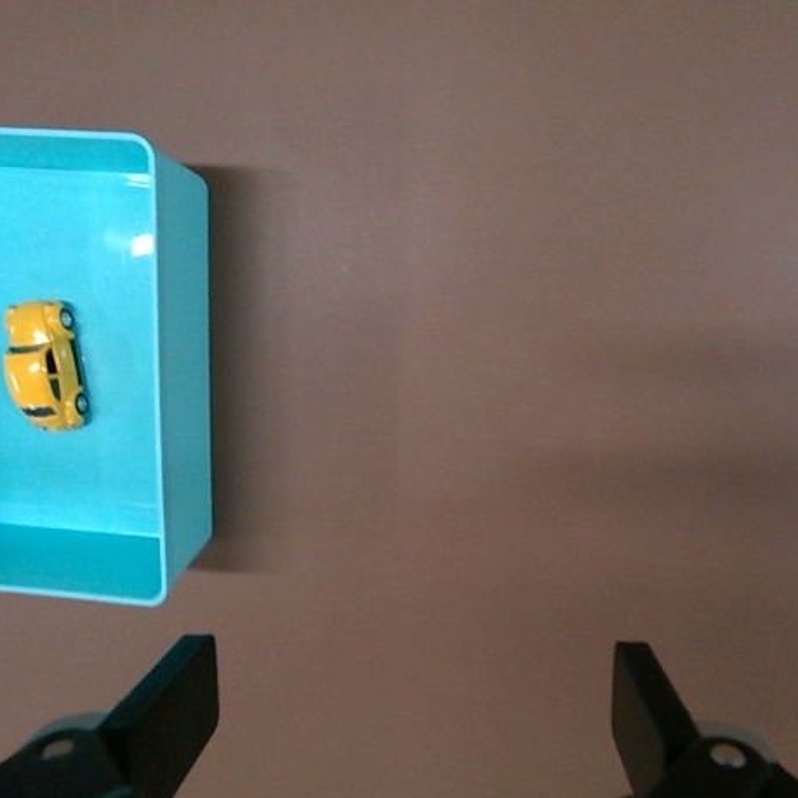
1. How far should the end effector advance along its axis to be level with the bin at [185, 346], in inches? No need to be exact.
roughly 13 in
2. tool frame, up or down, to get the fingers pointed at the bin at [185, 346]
up
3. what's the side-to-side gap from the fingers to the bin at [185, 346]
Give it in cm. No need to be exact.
left 19 cm
